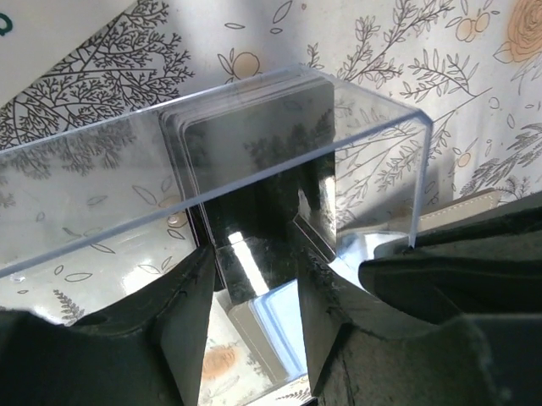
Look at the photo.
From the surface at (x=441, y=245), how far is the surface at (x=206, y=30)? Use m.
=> It's about 0.102m.
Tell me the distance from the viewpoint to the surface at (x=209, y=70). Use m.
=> It's roughly 0.126m from the lens.
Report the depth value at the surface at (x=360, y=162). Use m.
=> Around 0.181m.
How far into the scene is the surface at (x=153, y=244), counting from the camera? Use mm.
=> Its depth is about 153mm.
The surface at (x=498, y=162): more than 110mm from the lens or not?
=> yes
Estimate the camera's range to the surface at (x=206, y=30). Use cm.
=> That's 11.9cm.
